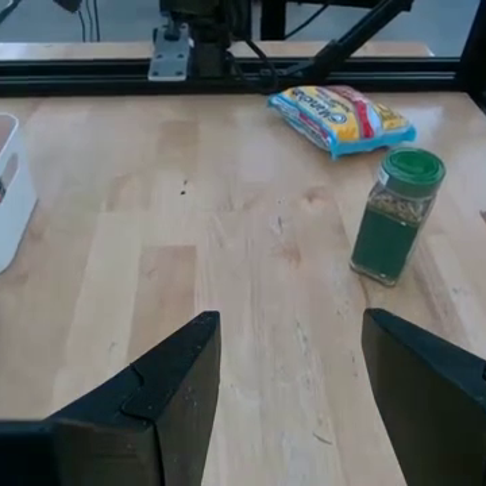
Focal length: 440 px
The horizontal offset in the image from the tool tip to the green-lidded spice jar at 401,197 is 9.7 cm right.
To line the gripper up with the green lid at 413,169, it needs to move 10.4 cm right.
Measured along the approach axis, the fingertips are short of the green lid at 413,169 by 20.7 cm.
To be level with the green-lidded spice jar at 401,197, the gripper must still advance 20.3 cm.
